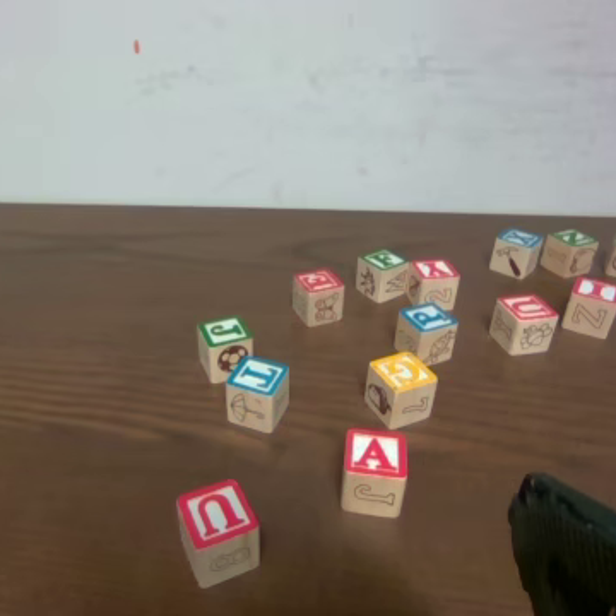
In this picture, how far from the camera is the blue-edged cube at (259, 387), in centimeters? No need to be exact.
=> 32
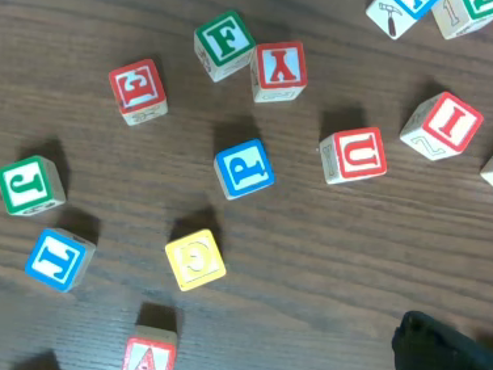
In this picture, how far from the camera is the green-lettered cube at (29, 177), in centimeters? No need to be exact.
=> 27
